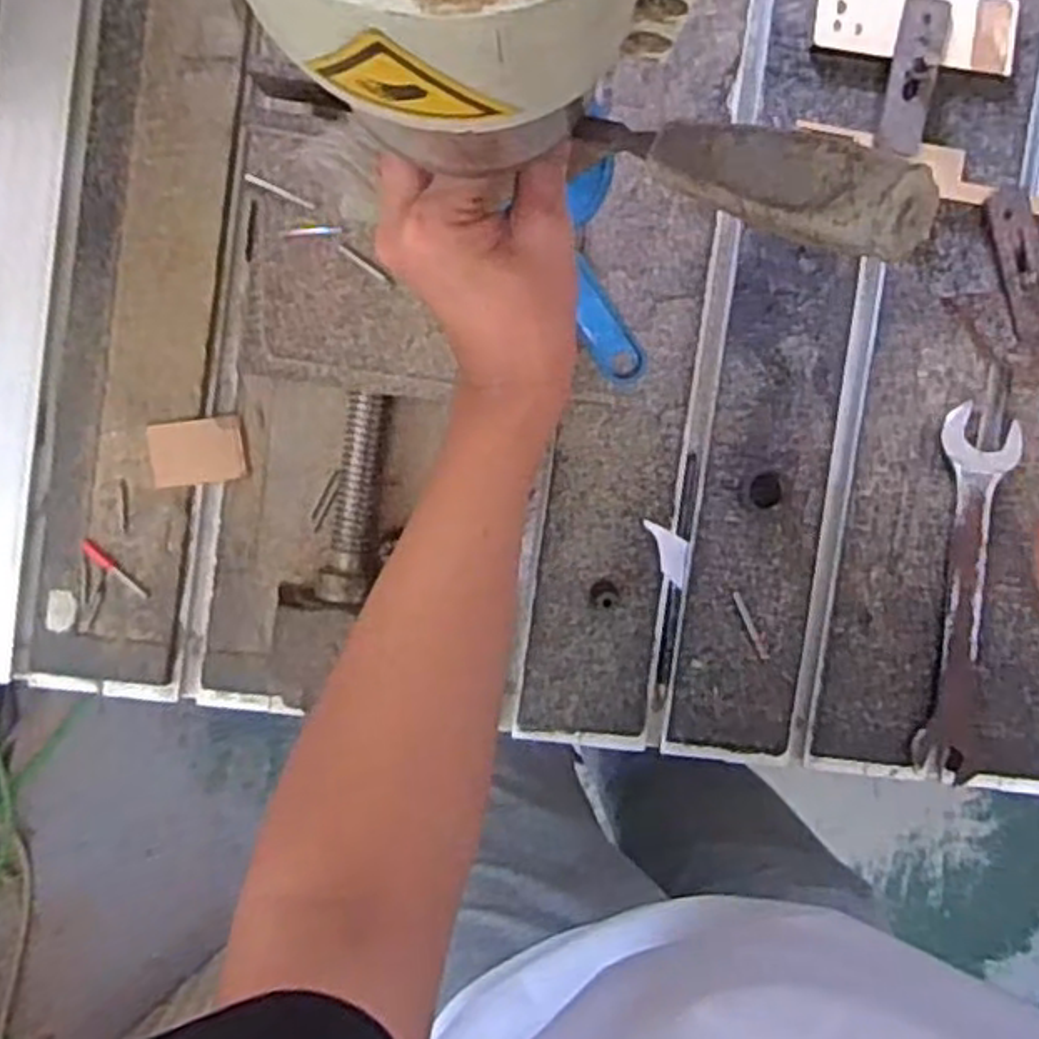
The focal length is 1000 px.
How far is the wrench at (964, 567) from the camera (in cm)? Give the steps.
Opposite edges: (971, 403), (919, 769)
True span across the view ≈ 25.0 cm
Span in pixels = √((971 − 919)² + (769 − 403)²) = 370 px
Distance = focal length × true span / span in pixels = 1000 × 25.0 / 370 = 67.6 cm
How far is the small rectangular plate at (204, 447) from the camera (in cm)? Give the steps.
Opposite edges: (148, 458), (247, 446)
True span across the view ≈ 6.1 cm
Span in pixels = √((247 − 148)² + (458 − 446)²) = 100 px
Distance = focal length × true span / span in pixels = 1000 × 6.1 / 100 = 61.0 cm
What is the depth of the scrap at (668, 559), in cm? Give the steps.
Opposite edges: (659, 524), (684, 590)
True span across the view ≈ 4.7 cm
Span in pixels = √((684 − 659)² + (590 − 524)²) = 71 px
Distance = focal length × true span / span in pixels = 1000 × 4.7 / 71 = 66.2 cm
